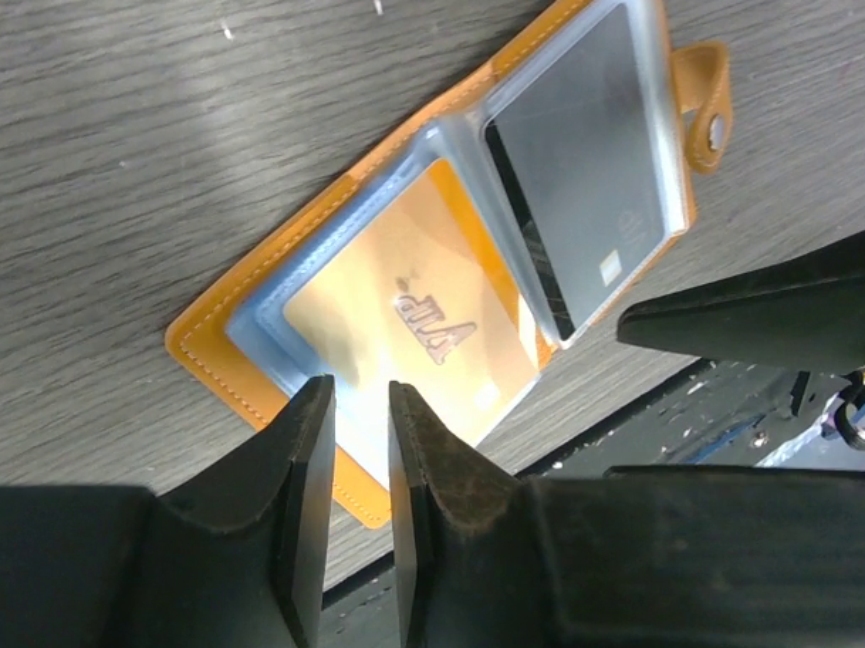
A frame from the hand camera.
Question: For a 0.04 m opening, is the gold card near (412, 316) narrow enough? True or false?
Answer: False.

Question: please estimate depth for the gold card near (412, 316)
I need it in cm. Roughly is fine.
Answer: 16

